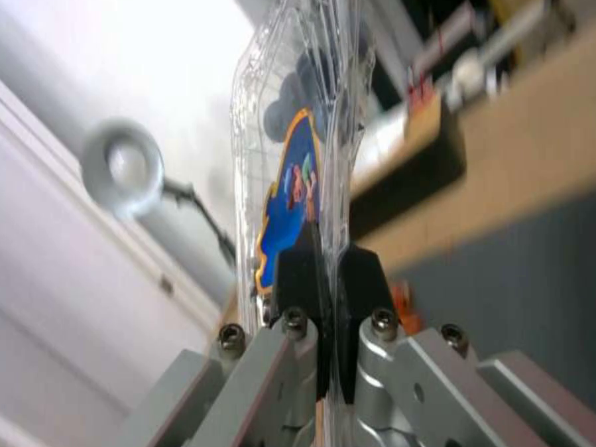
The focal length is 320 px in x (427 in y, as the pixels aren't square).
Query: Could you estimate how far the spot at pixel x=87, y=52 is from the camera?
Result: roughly 80.1 centimeters
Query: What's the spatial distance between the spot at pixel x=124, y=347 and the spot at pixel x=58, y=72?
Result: roughly 62.7 centimeters
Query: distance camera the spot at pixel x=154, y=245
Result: roughly 96.1 centimeters
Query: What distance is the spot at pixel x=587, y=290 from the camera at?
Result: roughly 28.1 centimeters
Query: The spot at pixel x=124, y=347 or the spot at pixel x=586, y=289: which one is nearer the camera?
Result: the spot at pixel x=586, y=289
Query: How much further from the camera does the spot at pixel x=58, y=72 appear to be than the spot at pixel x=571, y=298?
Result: roughly 58.1 centimeters
